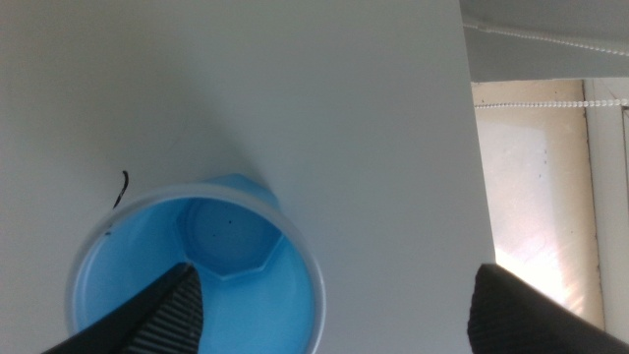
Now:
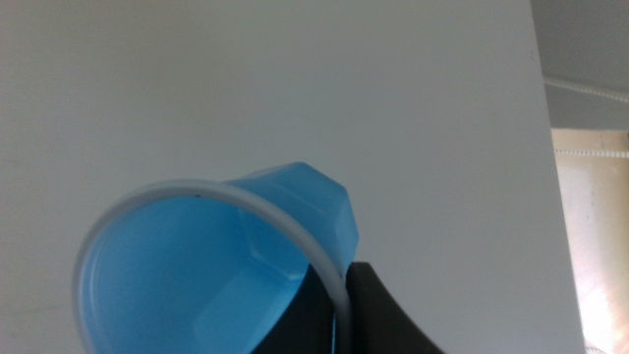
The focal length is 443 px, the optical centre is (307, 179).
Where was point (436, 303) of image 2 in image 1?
[333, 259]
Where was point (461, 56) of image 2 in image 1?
out of view
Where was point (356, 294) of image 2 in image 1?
on the gripper
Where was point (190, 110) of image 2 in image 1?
[16, 28]
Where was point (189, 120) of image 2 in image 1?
[16, 41]
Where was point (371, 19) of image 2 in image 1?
out of view
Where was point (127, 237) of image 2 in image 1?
out of view
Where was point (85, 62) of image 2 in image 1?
out of view
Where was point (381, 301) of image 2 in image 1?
on the gripper
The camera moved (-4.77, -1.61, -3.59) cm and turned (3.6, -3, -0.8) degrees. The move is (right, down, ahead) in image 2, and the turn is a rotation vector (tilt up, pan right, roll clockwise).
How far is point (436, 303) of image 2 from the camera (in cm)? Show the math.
Match in image 1: (333, 259)
Lens distortion: small
With the camera's turn undone = (333, 259) rotated by (-3.6, 3, 0.8) degrees = (356, 289)
Shift in x = 356 - 436 = -80 px
Pixels from centre = 356 - 307 = 49 px
Depth = (focal length × move right - pixels from centre × move ahead) / shift = (443 × (-4.77) - 49 × (-3.59)) / (-80) = (-2113.11 - (-175.91)) / (-80) = -1937.2 / (-80) = 24.2 cm
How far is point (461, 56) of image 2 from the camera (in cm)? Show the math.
Match in image 1: out of view, so can't triangulate
Depth by eye ≈ 22.4 cm
